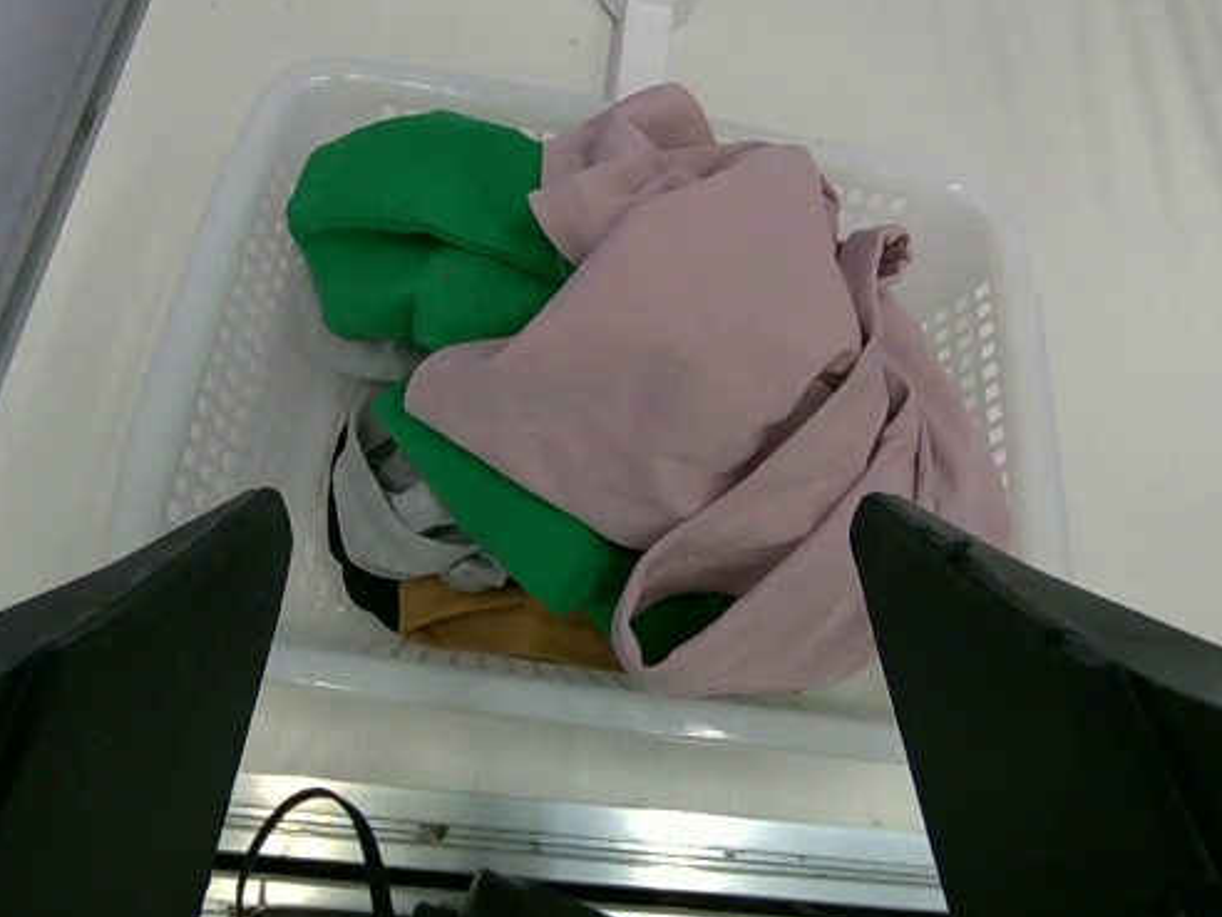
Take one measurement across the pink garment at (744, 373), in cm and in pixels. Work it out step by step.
Real size ≈ 16.3 cm
Opposite edges: (576, 515), (907, 237)
Size in the image = √((907 − 576)² + (515 − 237)²) = 432 px
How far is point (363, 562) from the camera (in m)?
0.38
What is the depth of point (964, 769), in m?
0.11
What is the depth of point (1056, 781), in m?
0.09
